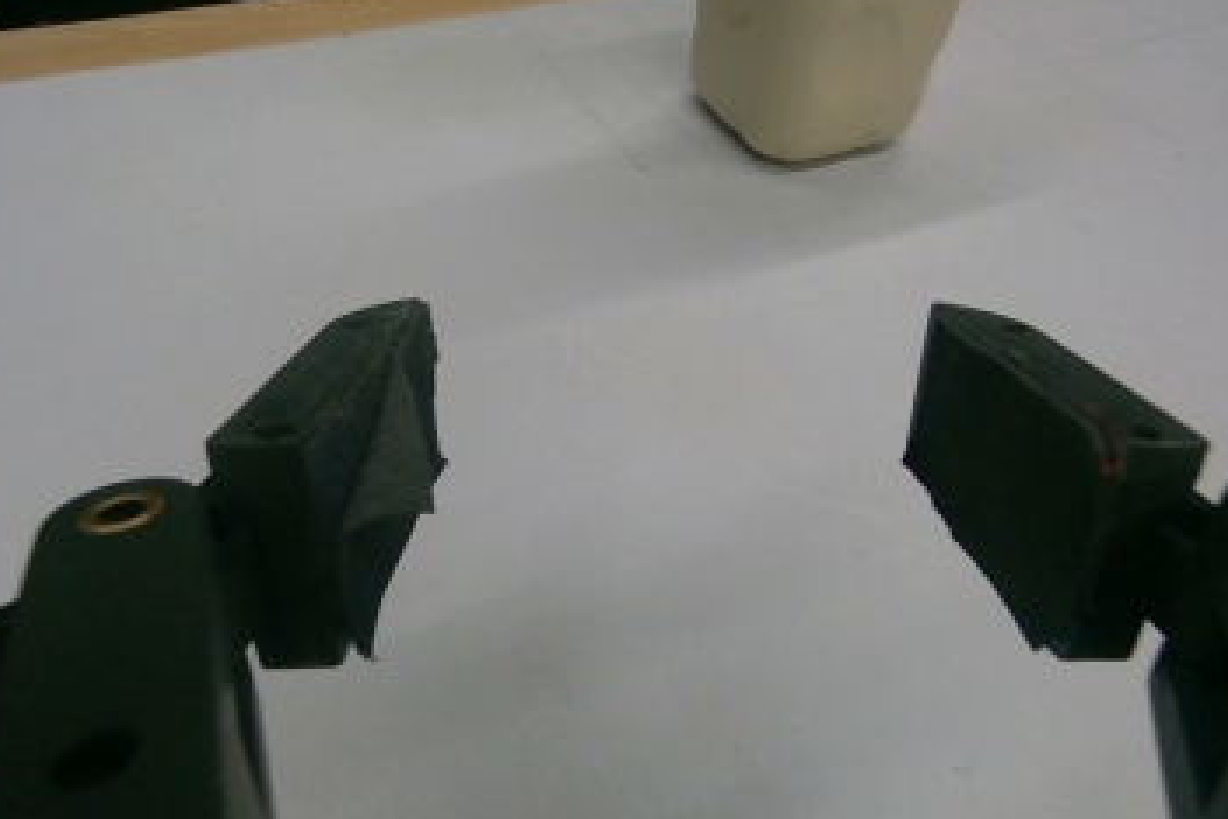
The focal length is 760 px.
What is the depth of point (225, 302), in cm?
24.2
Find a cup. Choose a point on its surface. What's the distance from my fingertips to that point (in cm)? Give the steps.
Where the fingertips would meet: pixel (670, 370), depth ≈ 10.8 cm
Cup: pixel (823, 61), depth ≈ 27.2 cm
Ahead = object depth - fingertip depth = 27.2 - 10.8 = 16.4 cm
Right of the fingertips ≈ 6.2 cm
Down from the fingertips ≈ -11.8 cm
Distance = sqrt(ahead^2 + right^2 + down^2) = sqrt(16.4^2 + 6.2^2 + (-11.8)^2) = 21.1 cm
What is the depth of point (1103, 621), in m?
0.081
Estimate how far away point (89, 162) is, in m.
0.283
